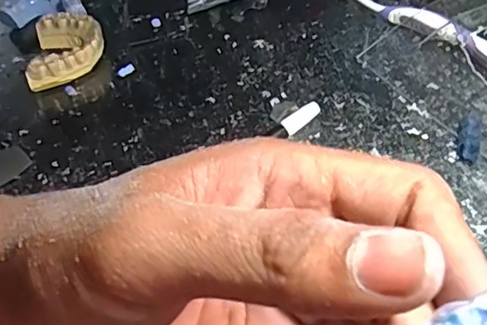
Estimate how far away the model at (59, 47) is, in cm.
34.9
